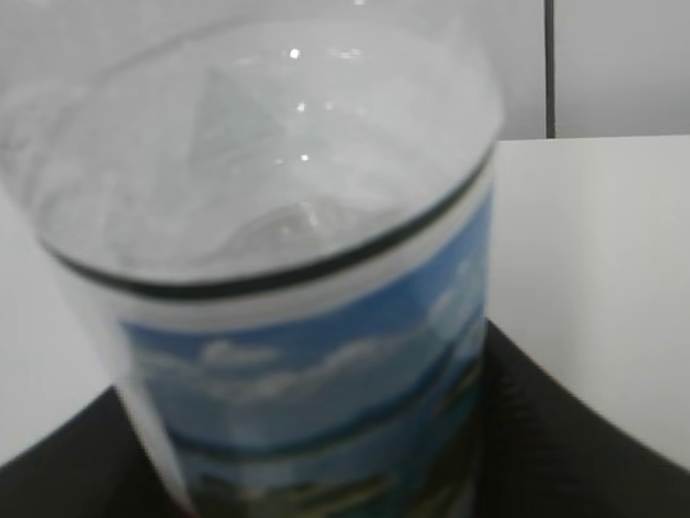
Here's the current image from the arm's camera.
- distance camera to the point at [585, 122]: 291mm.
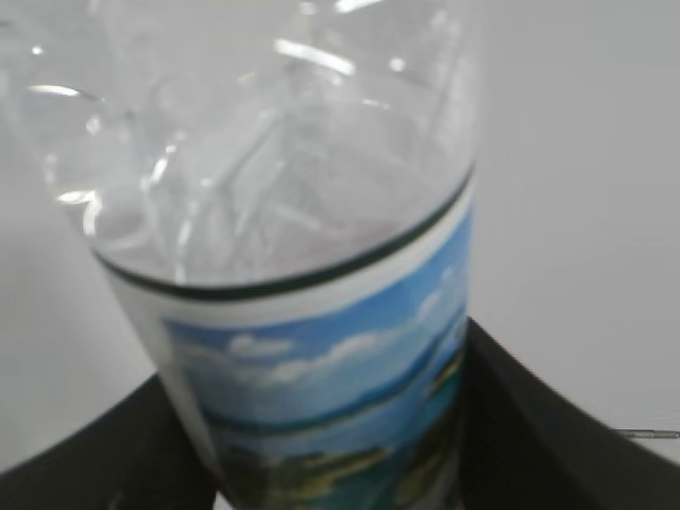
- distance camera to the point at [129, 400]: 83mm.
